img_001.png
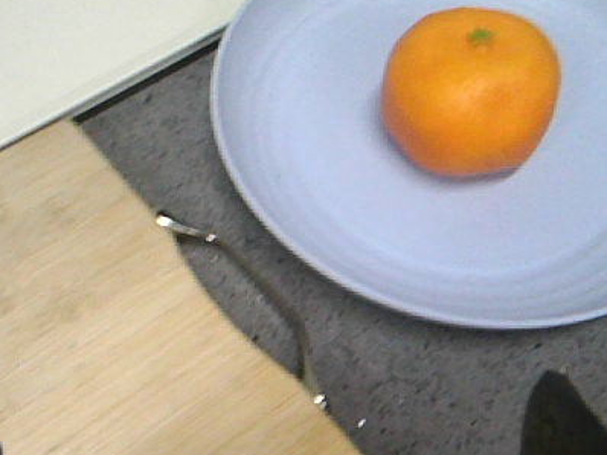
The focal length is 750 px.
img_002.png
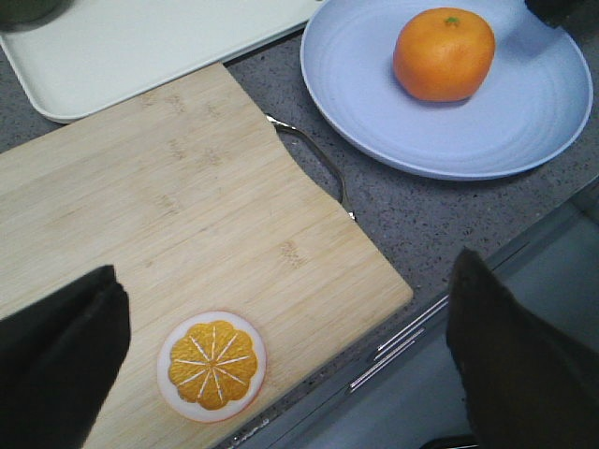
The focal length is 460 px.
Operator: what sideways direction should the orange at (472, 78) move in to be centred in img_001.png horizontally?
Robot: Left
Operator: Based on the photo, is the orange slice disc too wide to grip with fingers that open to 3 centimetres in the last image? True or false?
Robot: True
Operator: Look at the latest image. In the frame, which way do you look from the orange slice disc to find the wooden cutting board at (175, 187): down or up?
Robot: Up
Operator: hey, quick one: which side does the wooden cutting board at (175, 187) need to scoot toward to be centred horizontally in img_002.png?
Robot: Right
